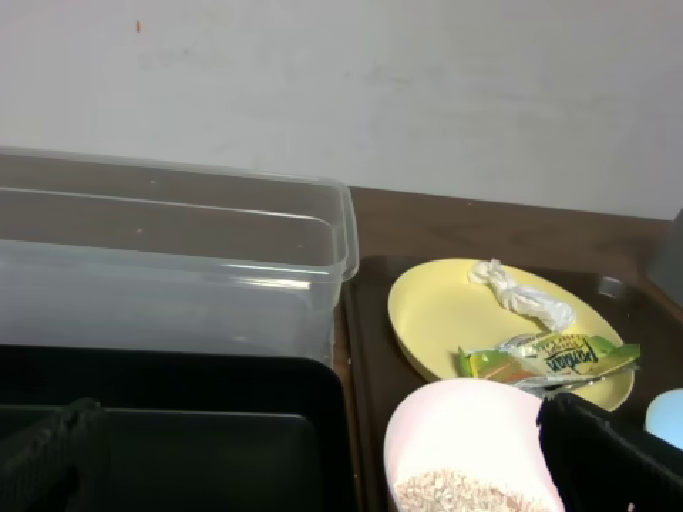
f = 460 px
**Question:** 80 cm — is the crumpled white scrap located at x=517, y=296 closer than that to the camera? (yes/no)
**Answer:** Yes.

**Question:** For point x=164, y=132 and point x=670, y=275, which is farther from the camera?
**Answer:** The farther one is point x=164, y=132.

